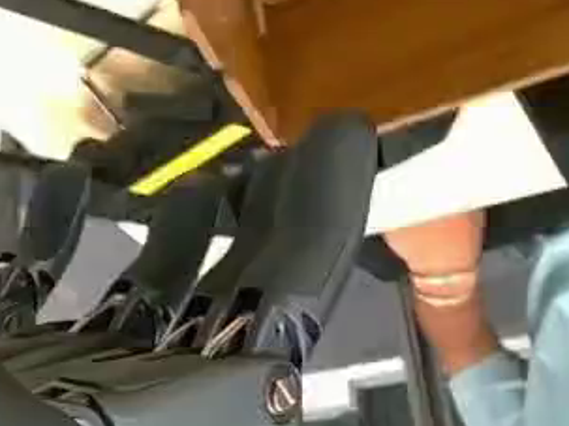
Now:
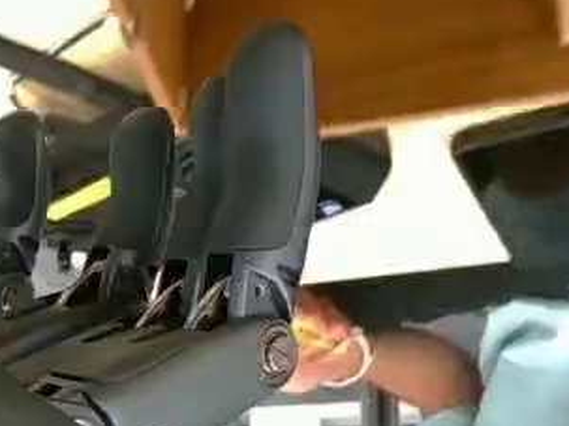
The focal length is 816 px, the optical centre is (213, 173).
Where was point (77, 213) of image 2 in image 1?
[165, 187]
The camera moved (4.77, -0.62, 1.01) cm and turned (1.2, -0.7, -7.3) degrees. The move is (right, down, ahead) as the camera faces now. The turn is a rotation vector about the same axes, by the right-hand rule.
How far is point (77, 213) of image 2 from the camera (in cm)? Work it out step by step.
In image 1: (165, 187)
Lens distortion: small
Corrected for the turn = (165, 187) rotated by (-1.2, 0.7, 7.3) degrees = (172, 198)
Disparity in x = 172 − 77 = 95 px
Pixels from centre = 172 − 213 = -41 px
Depth = (focal length × move right − pixels from centre × move ahead) / disparity = (816 × 4.77 − (-41) × 1.01) / 95 = (3892.32 − (-41.41)) / 95 = 3933.73 / 95 = 41.4 cm
